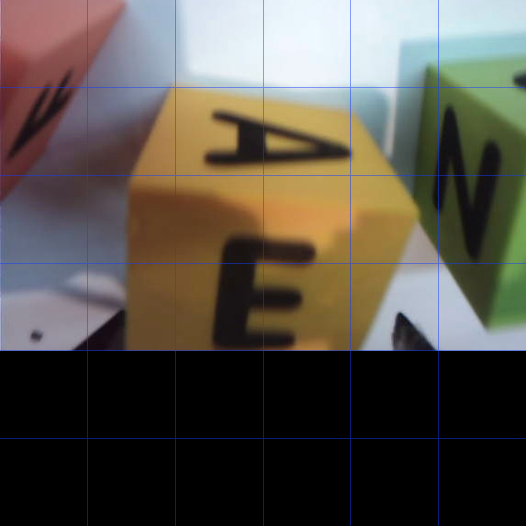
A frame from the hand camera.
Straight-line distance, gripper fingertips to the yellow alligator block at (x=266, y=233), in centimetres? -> Approx. 3.3 centimetres.
